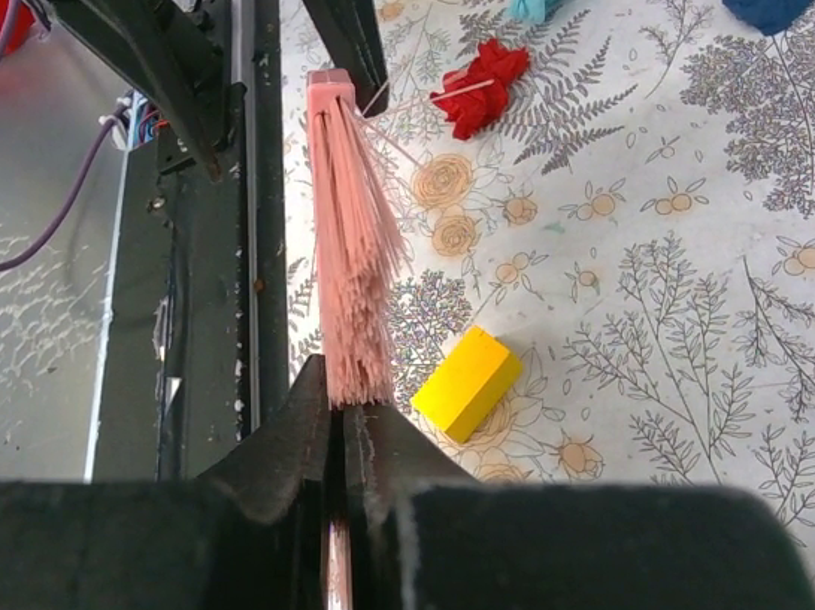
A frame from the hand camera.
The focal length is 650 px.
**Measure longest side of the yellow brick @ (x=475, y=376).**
Approx. 49 millimeters

